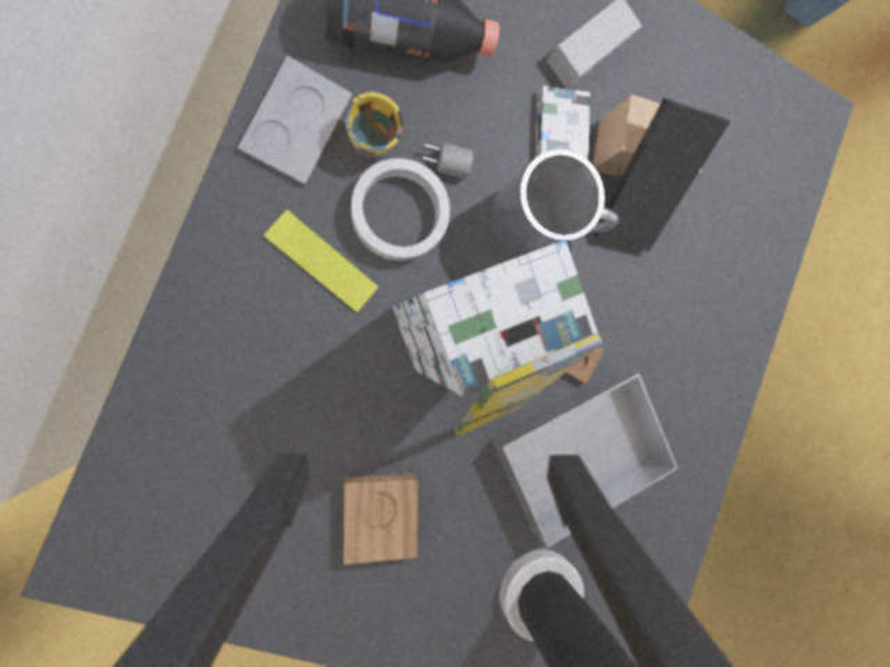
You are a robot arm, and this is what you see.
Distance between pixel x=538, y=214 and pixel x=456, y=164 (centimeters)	11
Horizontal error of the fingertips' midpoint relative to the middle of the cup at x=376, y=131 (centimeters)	23
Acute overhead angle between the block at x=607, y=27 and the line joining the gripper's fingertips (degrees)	41
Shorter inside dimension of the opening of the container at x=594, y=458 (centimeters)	11
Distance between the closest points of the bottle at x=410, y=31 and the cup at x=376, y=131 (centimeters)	5
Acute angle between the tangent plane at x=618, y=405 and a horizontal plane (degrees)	0
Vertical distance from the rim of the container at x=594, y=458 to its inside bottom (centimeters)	4
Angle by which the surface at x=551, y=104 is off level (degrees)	0
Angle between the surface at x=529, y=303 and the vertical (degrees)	90
